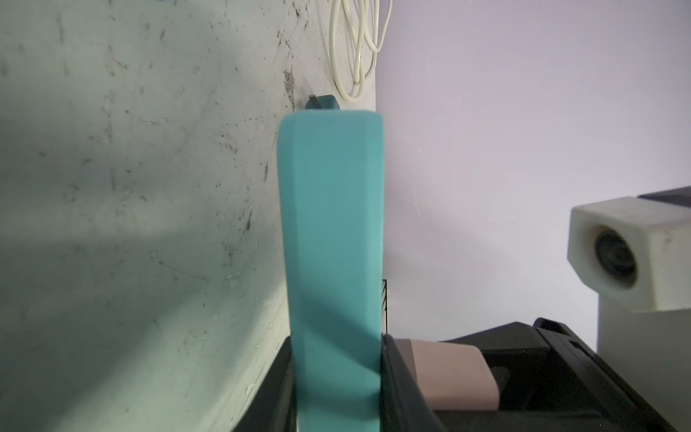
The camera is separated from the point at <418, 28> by fifty-two centimetres.
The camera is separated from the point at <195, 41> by eleven centimetres.
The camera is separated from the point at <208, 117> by twelve centimetres.
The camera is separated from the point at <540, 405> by twelve centimetres.
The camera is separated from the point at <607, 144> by forty-eight centimetres.
